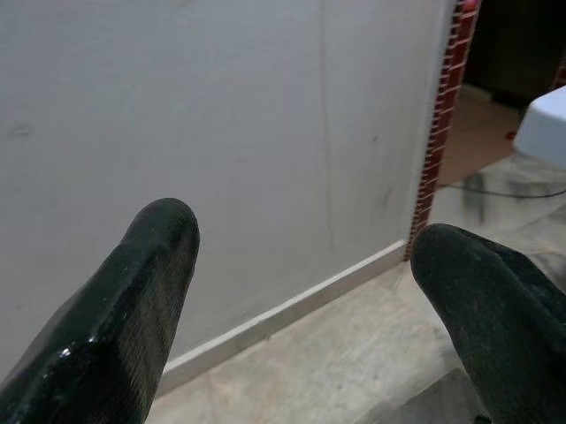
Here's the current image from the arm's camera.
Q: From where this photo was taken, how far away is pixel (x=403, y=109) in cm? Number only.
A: 81.2
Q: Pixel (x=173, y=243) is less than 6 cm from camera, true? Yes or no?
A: no
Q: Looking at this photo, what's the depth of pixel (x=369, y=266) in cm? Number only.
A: 103.9
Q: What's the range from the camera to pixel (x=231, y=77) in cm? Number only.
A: 56.2
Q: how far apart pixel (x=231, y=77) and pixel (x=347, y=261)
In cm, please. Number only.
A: 60.5
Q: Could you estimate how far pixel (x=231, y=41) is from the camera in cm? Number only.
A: 53.4
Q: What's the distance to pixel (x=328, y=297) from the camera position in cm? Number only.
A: 101.1
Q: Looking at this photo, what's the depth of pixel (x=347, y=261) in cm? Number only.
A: 99.0
